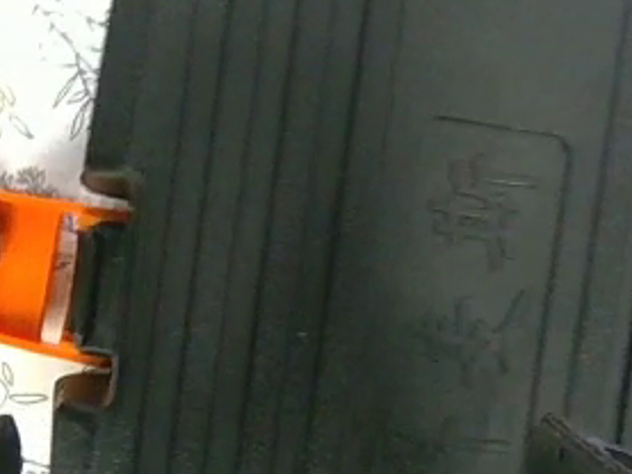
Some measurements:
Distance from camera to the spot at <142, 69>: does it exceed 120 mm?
Yes
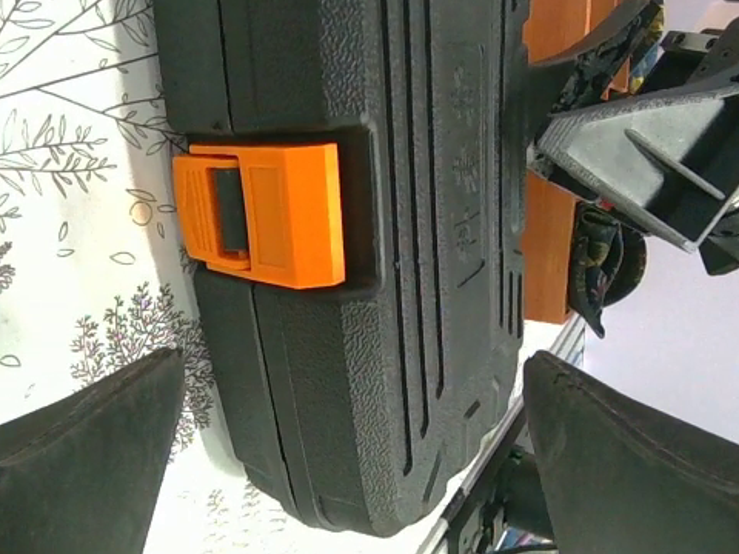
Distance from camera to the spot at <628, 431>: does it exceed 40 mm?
Yes
